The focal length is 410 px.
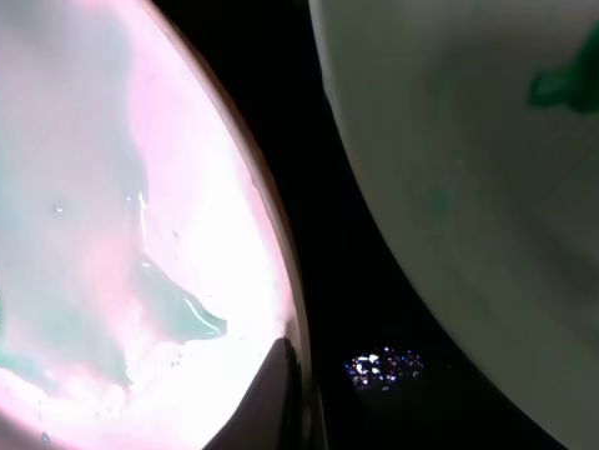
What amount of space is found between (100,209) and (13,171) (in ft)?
0.08

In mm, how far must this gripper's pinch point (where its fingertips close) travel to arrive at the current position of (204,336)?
26

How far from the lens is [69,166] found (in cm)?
9.4

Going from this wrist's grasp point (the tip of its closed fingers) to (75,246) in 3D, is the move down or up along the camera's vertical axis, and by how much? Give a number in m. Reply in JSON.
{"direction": "up", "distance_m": 0.029}

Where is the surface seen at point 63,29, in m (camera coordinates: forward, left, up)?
(0.082, 0.048, 0.040)

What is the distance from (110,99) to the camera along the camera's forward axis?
85mm

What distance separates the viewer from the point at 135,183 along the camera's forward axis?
9.2 centimetres

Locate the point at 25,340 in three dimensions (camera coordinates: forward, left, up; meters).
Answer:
(0.124, 0.085, -0.036)

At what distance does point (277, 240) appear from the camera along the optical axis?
8.7 cm

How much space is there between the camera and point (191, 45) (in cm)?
8.0

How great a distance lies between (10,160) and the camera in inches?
3.85

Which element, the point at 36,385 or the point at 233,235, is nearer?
the point at 233,235

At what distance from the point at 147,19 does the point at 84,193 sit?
43mm

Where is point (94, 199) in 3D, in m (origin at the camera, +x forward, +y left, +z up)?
(0.096, 0.049, 0.006)

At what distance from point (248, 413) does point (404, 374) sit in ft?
0.14

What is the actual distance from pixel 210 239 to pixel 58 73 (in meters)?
0.05

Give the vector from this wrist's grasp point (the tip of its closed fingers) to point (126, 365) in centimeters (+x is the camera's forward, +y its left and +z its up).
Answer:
(2.0, 4.9, -0.5)

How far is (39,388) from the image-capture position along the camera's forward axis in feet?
0.42

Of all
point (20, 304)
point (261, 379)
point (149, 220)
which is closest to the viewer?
point (261, 379)

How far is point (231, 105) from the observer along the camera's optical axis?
8.3 cm

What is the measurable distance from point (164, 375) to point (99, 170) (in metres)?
0.06

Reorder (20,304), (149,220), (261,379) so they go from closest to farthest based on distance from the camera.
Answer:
(261,379), (149,220), (20,304)

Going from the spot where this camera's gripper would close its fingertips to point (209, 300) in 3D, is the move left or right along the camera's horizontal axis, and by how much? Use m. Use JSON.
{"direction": "left", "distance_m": 0.022}

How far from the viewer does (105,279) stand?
0.10m

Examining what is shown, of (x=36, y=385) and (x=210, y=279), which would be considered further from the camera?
(x=36, y=385)

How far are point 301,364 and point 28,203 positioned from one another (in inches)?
3.11
